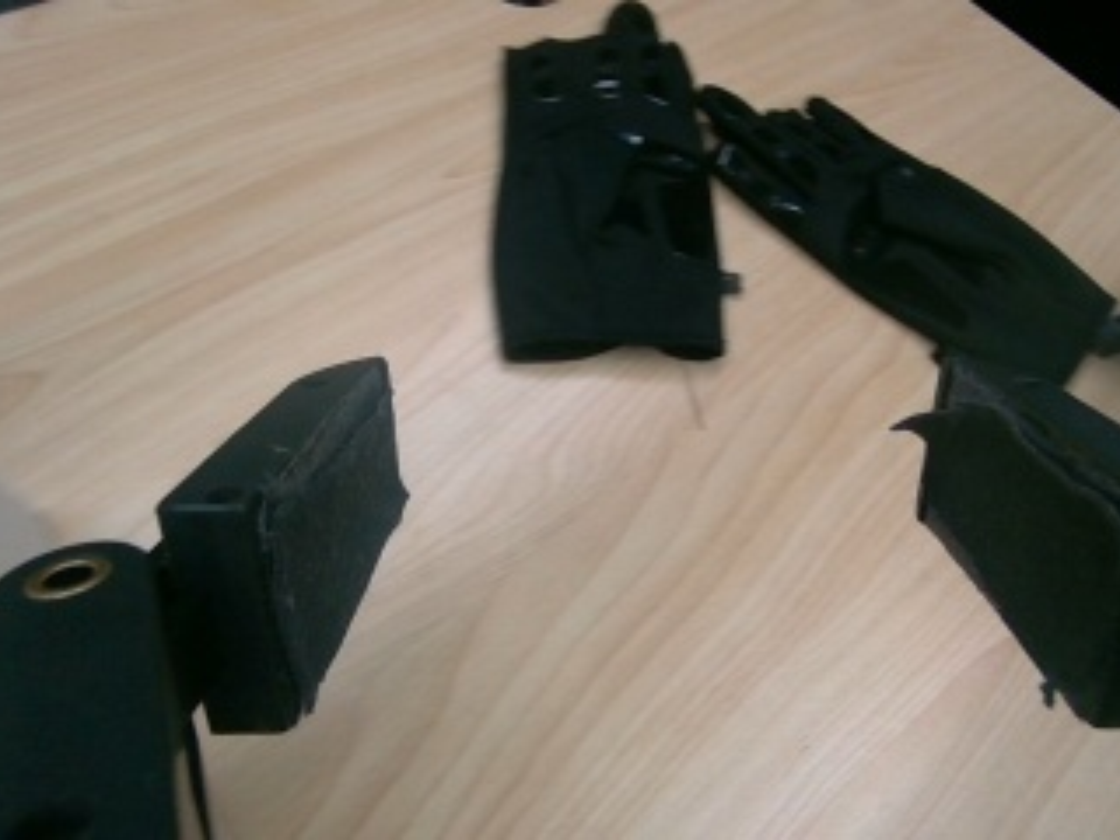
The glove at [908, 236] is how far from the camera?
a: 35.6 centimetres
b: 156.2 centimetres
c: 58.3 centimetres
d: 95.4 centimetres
a
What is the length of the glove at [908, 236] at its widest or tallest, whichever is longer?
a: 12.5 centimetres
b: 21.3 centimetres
b
